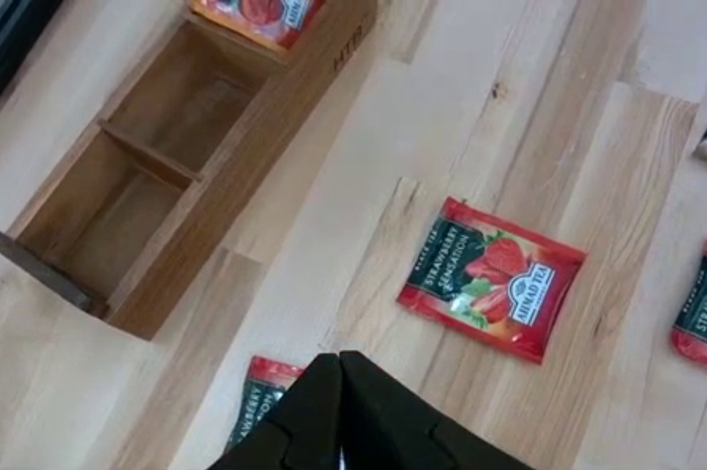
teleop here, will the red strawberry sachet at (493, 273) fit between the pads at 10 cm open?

yes

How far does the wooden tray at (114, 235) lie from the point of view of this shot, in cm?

29.7 cm

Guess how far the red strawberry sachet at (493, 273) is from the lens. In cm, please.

26.2 cm

